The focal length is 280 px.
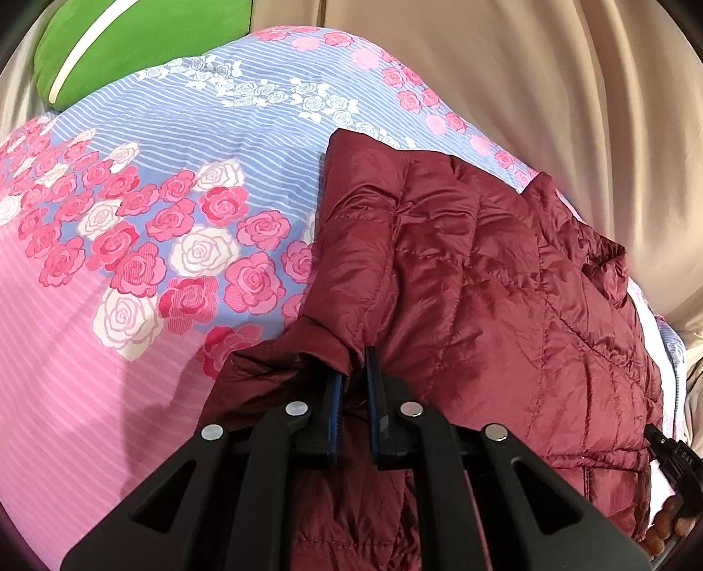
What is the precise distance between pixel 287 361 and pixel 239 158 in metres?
0.15

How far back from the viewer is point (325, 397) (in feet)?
0.28

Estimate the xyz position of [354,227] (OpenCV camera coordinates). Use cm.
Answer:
(0.1, -3.0, 14.0)

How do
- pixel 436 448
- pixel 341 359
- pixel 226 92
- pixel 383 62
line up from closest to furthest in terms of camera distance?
pixel 436 448 < pixel 341 359 < pixel 226 92 < pixel 383 62

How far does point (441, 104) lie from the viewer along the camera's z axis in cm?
29.9

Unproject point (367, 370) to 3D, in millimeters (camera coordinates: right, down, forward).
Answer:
(6, 31, 99)

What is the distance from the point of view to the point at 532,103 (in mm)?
245

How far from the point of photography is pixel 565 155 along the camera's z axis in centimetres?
27.4

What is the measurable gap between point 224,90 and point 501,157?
35.6 centimetres

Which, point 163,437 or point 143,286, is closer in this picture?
point 163,437

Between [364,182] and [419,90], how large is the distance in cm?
24.3

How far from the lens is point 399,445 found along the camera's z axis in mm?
66

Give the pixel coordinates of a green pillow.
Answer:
[143,33]

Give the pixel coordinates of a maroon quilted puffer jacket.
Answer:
(467, 271)

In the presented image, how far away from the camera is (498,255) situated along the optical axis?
0.17 meters

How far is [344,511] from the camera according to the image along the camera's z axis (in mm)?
80

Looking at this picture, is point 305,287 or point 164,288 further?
point 305,287

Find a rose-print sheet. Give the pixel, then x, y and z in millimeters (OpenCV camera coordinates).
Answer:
(129, 244), at (-117, -22, 110)

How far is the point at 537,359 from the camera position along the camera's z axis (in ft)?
0.46

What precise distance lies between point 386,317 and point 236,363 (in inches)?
2.79
